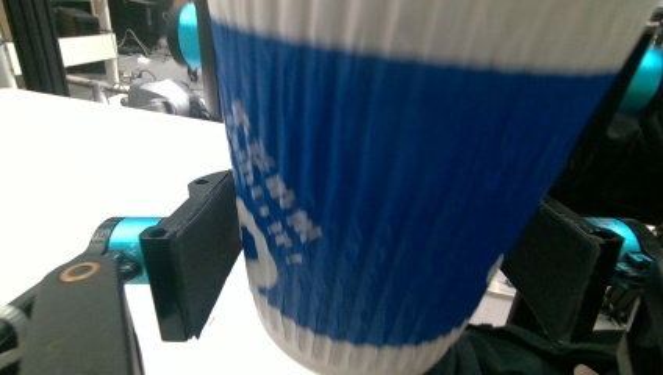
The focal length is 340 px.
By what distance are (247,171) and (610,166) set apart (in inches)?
13.86

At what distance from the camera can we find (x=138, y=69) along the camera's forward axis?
8.446 ft

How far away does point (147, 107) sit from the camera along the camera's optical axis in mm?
1659

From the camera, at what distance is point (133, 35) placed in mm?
3240

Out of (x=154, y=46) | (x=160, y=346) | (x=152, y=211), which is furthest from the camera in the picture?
(x=154, y=46)

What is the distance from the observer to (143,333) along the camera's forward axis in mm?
199

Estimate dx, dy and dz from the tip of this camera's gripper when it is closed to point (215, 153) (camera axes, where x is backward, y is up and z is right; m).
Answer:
(-0.299, 0.048, -0.152)

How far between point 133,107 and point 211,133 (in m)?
1.547

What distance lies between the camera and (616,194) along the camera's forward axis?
31.9cm

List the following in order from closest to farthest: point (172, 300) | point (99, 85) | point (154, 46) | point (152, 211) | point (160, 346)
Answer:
1. point (172, 300)
2. point (160, 346)
3. point (152, 211)
4. point (99, 85)
5. point (154, 46)

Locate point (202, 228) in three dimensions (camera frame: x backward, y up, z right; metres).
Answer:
(-0.079, -0.010, -0.030)

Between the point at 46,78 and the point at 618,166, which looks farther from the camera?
the point at 46,78

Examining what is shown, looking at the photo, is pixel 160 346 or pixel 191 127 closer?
pixel 160 346

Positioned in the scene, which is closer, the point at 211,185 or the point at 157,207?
the point at 211,185

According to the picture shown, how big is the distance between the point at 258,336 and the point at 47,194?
0.767ft

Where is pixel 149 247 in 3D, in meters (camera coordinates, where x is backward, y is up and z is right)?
(-0.068, -0.012, -0.037)

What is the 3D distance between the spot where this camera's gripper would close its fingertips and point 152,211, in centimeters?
24.8

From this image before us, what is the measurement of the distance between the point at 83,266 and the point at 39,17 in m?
1.334

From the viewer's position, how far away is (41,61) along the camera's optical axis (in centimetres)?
102.8

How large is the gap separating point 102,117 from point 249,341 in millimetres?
397

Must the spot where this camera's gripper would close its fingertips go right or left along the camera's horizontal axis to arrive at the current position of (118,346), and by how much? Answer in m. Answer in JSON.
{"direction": "left", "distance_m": 0.038}

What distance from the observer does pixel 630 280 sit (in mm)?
74

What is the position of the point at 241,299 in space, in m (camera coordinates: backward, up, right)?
(-0.231, -0.076, -0.062)

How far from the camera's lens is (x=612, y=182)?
0.311 metres

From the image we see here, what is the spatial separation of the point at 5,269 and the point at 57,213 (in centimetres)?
6.4

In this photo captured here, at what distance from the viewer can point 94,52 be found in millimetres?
1978

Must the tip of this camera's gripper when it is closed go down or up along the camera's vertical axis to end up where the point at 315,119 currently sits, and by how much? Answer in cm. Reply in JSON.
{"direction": "up", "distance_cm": 1.9}
